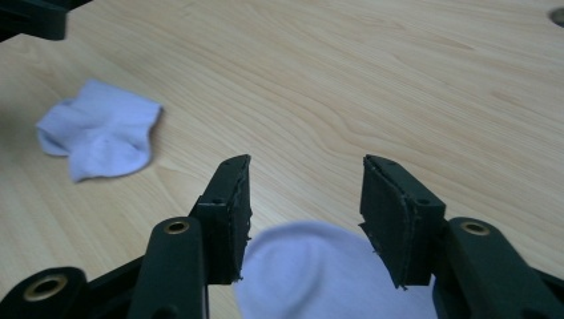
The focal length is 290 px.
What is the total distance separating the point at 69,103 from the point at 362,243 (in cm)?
28.6

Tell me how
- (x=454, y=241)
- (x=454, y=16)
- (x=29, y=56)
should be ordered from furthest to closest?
(x=29, y=56) > (x=454, y=16) > (x=454, y=241)

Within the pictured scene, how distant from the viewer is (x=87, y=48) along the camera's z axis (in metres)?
0.351

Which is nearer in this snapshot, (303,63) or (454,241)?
(454,241)

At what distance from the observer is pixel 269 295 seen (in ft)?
0.528

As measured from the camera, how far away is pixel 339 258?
0.549 feet

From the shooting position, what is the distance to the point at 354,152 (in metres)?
0.219

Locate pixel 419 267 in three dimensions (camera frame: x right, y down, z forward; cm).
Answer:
(3.5, 2.8, 7.4)

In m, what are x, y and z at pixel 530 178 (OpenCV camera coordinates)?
(0.167, 0.013, 0.193)

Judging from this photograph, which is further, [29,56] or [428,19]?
[29,56]

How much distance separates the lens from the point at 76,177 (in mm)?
225

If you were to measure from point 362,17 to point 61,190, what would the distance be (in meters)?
0.342

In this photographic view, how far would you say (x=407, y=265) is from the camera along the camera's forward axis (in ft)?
0.242

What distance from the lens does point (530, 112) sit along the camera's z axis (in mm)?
226

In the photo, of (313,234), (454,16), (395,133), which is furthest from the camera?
(454,16)

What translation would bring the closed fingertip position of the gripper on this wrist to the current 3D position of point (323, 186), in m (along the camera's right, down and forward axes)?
(0.021, 0.013, 0.092)

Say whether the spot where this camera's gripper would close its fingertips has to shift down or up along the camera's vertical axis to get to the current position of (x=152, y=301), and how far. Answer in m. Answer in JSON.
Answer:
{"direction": "down", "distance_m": 0.017}

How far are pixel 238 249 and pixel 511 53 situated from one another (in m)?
0.322

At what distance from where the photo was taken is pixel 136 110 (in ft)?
0.838

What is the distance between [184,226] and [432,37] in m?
0.322

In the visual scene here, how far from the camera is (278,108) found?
256 mm

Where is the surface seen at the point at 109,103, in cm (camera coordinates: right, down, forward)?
(-15.5, -5.1, 25.9)

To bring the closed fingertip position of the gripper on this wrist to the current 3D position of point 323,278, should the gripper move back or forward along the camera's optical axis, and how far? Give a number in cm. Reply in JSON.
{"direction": "forward", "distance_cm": 5.1}

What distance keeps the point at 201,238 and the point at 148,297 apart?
1.8 centimetres

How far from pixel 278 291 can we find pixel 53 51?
1.305ft

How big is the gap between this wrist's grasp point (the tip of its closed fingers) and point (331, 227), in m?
0.077

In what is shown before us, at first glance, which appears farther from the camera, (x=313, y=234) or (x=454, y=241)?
(x=313, y=234)
